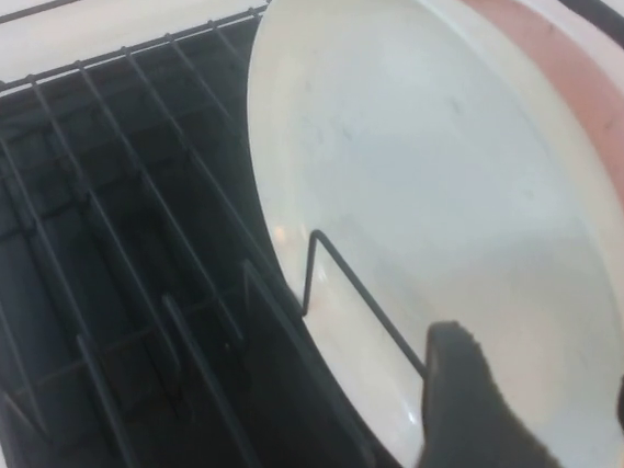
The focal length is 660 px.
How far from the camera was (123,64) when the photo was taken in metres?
0.41

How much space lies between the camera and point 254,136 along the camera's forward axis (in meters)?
0.26

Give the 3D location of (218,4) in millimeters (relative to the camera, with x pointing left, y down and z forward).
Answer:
(62, -151, 440)

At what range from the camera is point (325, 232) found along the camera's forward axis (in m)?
0.27

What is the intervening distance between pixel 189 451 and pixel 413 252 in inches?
4.99

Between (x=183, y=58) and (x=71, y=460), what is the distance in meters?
0.24

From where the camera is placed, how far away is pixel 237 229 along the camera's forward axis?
0.33 m

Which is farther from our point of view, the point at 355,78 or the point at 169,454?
the point at 169,454

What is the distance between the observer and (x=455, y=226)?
202 millimetres

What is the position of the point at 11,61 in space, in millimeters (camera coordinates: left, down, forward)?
(174, -100, 385)

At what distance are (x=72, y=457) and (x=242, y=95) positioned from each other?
0.22 meters

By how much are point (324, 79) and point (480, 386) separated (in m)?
0.15

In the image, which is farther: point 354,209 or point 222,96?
point 222,96

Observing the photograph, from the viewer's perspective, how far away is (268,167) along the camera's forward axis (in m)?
0.27

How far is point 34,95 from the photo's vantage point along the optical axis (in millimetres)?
387

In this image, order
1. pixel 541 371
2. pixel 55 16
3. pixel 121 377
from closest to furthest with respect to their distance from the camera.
1. pixel 541 371
2. pixel 121 377
3. pixel 55 16

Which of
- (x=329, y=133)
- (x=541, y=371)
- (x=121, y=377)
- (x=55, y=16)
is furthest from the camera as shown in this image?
(x=55, y=16)

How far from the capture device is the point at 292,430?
0.915 ft

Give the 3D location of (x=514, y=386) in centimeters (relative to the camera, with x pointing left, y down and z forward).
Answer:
(-5.9, 4.5, 19.6)

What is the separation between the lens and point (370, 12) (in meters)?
0.18

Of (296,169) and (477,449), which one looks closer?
(477,449)

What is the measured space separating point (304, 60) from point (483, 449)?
17.1cm

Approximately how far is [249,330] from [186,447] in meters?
0.06
